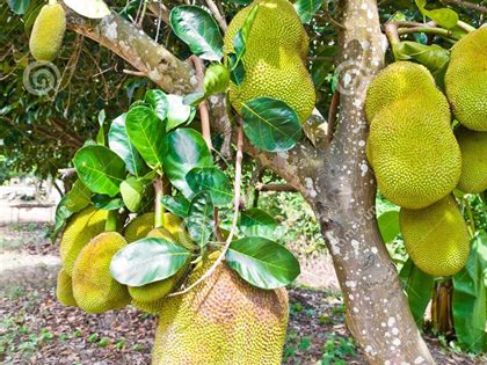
Prompt: How wide does the glossy green leaf seen at (x=147, y=261) measure? Measure in m. Just the number.
Response: 0.10

Prompt: Tell me the actual length of the glossy green leaf seen at (x=147, y=261). Measure in m. Just the number.
Response: 0.17

Prompt: What's the distance from my viewpoint to the hanging jackfruit seen at (x=217, y=352)? Measure in m. Just the number.
Response: 1.94

